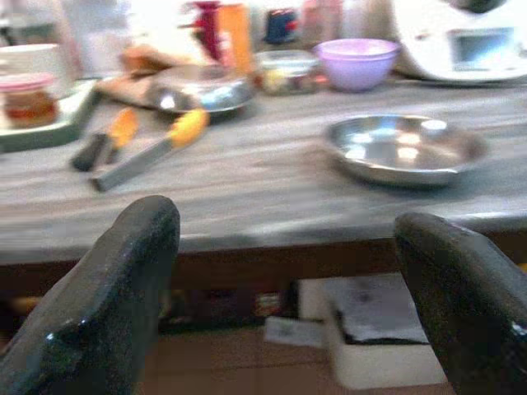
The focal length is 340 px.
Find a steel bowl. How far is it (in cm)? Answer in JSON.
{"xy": [396, 150], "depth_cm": 37.6}
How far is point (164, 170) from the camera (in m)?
0.37
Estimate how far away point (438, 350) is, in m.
0.08
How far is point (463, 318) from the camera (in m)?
0.07
